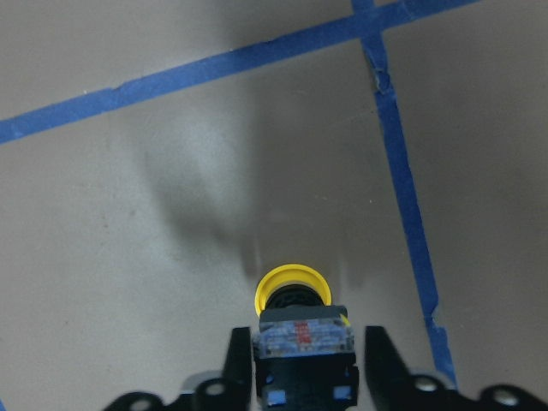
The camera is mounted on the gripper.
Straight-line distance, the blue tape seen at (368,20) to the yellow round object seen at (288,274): 0.125 m.
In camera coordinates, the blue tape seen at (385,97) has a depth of 0.188 m.
